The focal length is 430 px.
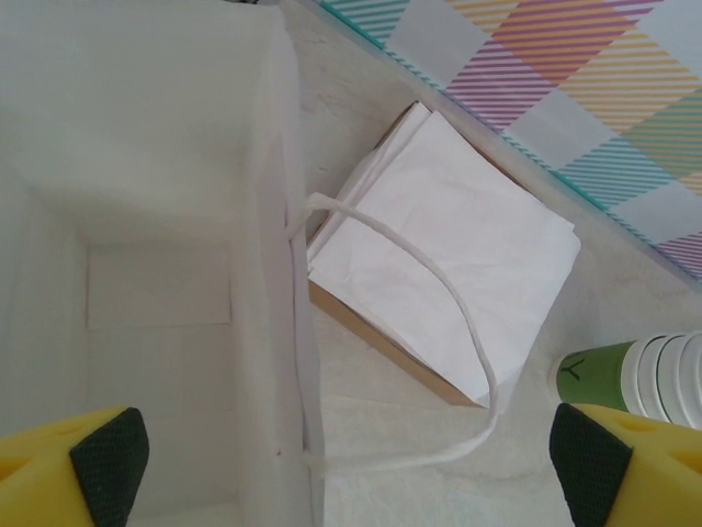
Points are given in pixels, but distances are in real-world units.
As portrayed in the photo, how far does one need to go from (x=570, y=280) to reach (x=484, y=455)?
0.223 metres

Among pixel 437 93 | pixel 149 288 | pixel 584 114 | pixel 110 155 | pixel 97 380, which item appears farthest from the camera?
pixel 437 93

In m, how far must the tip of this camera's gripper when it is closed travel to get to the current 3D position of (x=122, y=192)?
0.243

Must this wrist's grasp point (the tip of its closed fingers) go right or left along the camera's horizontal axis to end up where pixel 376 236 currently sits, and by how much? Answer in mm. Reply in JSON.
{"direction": "right", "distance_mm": 26}

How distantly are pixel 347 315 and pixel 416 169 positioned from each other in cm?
14.4

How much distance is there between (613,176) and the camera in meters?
0.506

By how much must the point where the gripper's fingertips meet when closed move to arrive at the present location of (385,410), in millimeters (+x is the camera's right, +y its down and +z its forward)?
(36, 96, 296)

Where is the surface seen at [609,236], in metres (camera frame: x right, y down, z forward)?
(0.327, -0.035, 0.528)

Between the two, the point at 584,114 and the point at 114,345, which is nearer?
the point at 114,345

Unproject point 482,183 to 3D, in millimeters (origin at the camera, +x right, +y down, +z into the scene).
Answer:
(129, -76, 405)

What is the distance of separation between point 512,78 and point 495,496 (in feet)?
1.392

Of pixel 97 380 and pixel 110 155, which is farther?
pixel 97 380

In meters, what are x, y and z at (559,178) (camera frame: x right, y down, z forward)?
(0.274, -0.110, 0.545)

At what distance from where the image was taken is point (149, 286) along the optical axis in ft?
1.151

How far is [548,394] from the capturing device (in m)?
0.447

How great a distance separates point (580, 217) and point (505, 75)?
195 millimetres

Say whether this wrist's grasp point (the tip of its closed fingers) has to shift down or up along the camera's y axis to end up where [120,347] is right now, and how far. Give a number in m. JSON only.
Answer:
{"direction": "down", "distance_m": 0.029}

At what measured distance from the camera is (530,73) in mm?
445

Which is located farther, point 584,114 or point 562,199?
point 562,199

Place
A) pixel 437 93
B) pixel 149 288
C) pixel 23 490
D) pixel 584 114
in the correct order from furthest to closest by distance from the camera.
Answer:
pixel 437 93 > pixel 584 114 > pixel 149 288 > pixel 23 490

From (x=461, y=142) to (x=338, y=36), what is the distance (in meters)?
0.190

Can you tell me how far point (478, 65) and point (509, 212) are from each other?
0.178 meters

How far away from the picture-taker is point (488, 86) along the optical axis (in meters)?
0.481

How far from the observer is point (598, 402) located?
0.387 meters

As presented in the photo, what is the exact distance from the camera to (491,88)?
0.482 m

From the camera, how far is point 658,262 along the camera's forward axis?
0.561 m

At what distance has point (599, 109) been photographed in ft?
1.459
